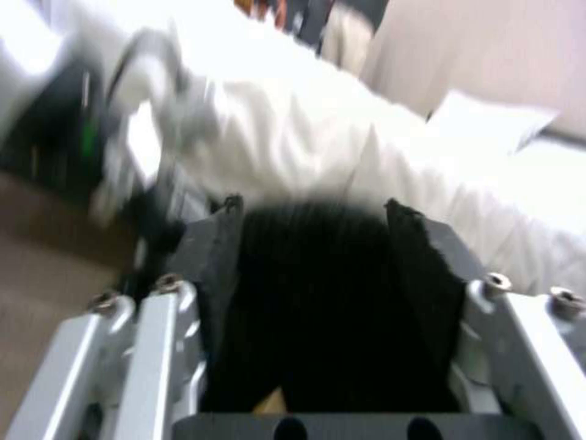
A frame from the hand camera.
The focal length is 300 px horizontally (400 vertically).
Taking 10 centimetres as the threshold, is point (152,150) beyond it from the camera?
Yes
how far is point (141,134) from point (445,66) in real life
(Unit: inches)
103 inches
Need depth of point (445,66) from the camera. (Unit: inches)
90 inches
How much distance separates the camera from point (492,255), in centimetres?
68 centimetres
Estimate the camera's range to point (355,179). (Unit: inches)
23 inches
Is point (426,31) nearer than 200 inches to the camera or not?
Yes
